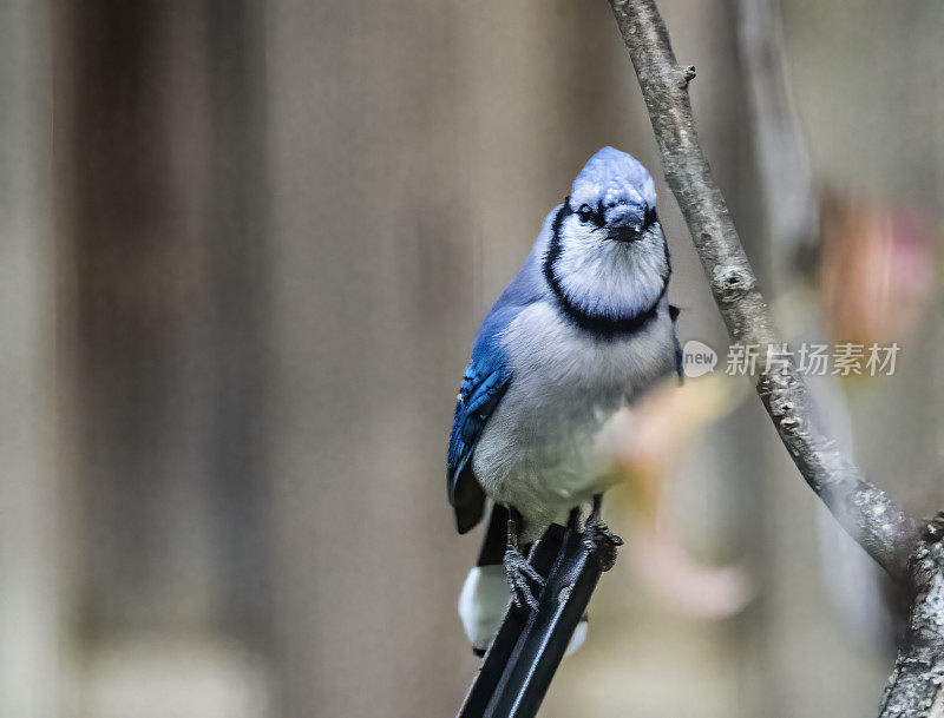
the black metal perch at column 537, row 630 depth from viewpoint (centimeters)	62
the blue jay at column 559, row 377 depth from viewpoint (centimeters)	63
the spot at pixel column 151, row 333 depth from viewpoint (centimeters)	84
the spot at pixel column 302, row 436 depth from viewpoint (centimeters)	83
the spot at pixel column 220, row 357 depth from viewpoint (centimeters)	84
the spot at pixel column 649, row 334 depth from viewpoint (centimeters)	62
